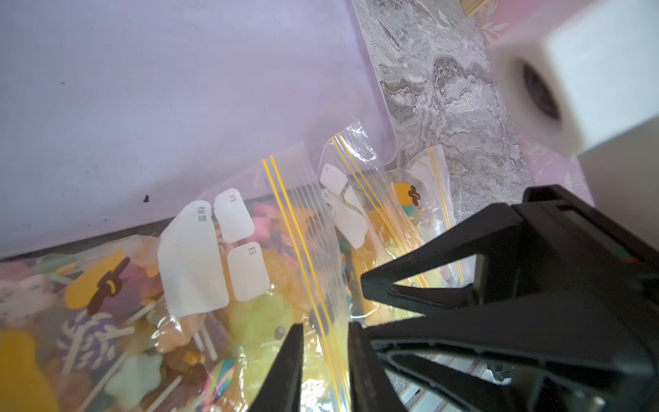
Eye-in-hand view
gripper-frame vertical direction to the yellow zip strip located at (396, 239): Down
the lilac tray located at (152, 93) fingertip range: 20.3 centimeters
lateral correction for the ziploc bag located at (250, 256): Left
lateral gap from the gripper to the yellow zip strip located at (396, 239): Right by 6.3 centimeters
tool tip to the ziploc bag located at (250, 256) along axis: 3.8 centimeters
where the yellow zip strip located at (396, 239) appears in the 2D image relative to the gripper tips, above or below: Above
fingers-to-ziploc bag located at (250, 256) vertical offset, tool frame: Up by 0.6 centimeters
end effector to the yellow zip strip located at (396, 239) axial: 10.8 centimeters
